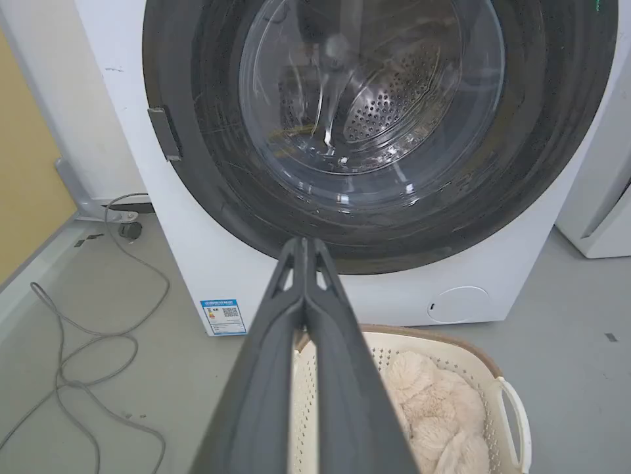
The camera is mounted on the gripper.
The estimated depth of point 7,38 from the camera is 74 centimetres.
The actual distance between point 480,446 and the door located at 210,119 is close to 51 centimetres.
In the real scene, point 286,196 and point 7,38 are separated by 91 centimetres, point to point.
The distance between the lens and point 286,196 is 46 centimetres.
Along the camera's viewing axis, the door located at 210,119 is 37 centimetres out.
